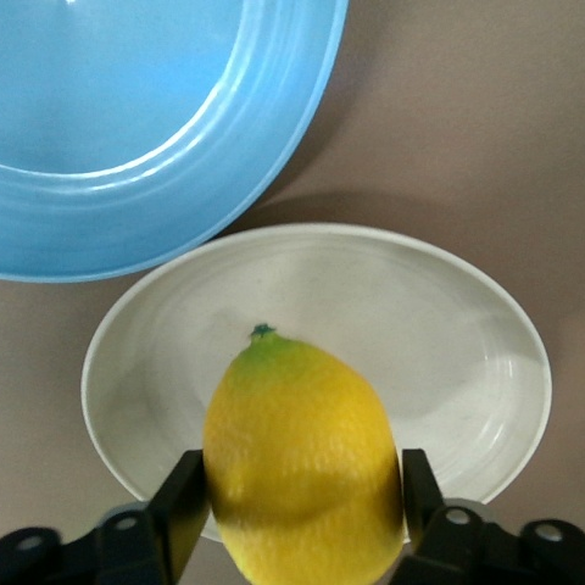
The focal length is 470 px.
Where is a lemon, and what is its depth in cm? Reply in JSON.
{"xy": [302, 463], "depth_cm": 13.0}
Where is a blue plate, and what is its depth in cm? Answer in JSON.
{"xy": [116, 128], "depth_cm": 15.2}
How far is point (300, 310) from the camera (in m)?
0.191
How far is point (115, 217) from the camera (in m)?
0.161
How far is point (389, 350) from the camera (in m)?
0.203
